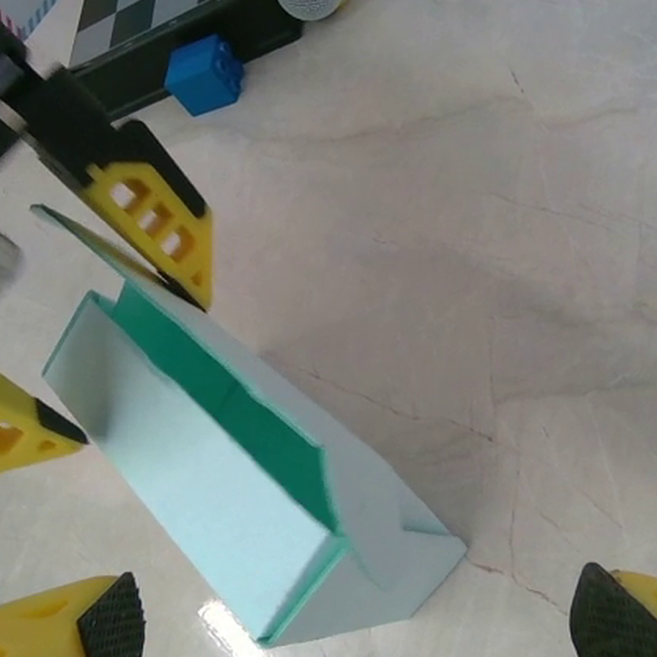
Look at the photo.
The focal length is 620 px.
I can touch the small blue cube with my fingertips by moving 10.1 cm left, 7.3 cm up and 38.3 cm forward.
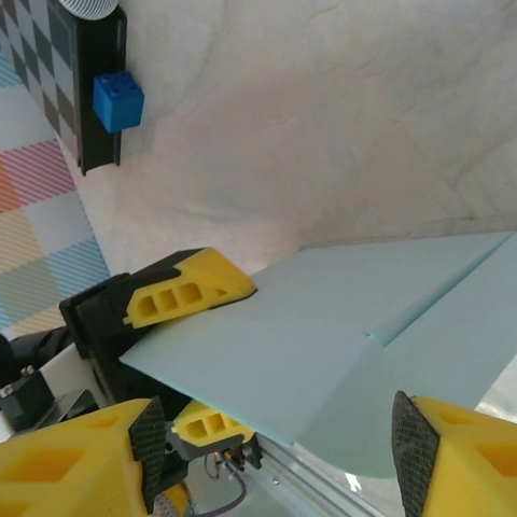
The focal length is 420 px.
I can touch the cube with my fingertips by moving 13.7 cm left, 3.4 cm up and 32.0 cm forward.
